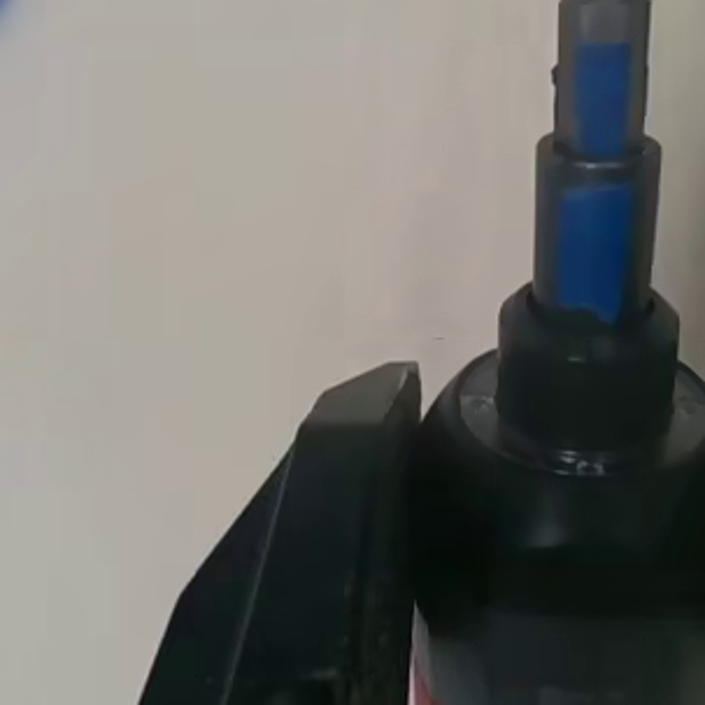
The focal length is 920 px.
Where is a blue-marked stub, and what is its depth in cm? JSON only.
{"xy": [594, 250], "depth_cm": 7.4}
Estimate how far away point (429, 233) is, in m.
0.214
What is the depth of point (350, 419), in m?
0.079
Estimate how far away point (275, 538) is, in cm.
6.6
